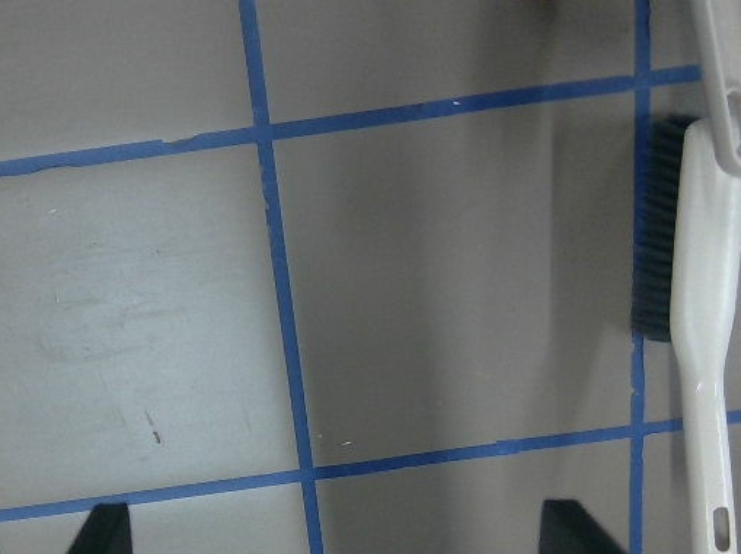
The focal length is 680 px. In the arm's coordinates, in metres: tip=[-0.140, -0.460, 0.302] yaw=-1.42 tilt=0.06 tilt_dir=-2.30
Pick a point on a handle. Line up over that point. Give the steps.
Handle: at (716, 47)
Going straight down, the gripper lands at: (295, 289)
Gap right in the picture ≈ 0.221 m
Gap up in the picture ≈ 0.135 m
Picture right, in the arm's axes = (cos(yaw), sin(yaw)) = (cos(-1.42), sin(-1.42)) = (0.150, -0.989)
Picture up, in the arm's axes = (-sin(yaw), cos(yaw)) = (0.989, 0.150)
Move = gap right × picture right + gap up × picture up = 0.221 × (0.150, -0.989) + 0.135 × (0.989, 0.150) = (0.167, -0.198) m
New position = tip + move = (-0.140, -0.460) + (0.167, -0.198) = (0.027, -0.658) m
Distance to move = √(0.167² + (-0.198)²) = 0.259 m
Already lined up (within 0.02 m)? 0.259 ≥ 0.02, so no
